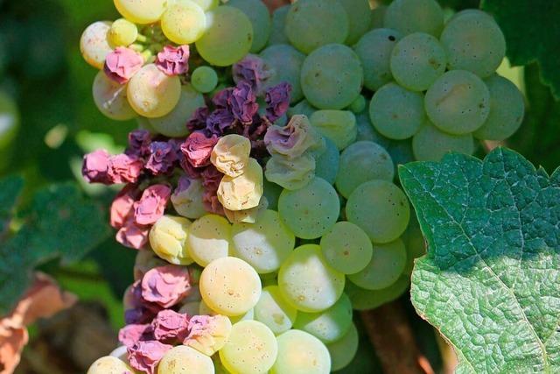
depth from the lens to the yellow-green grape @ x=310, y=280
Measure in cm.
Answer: approx. 26.2 cm
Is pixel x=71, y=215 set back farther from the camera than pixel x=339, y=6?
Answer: yes
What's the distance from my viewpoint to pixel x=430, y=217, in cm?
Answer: approx. 25.2 cm
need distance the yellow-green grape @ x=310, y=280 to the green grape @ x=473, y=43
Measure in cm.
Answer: approx. 6.3 cm
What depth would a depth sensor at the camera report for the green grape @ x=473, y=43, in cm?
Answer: approx. 27.5 cm
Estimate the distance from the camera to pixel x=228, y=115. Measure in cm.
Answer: approx. 26.2 cm
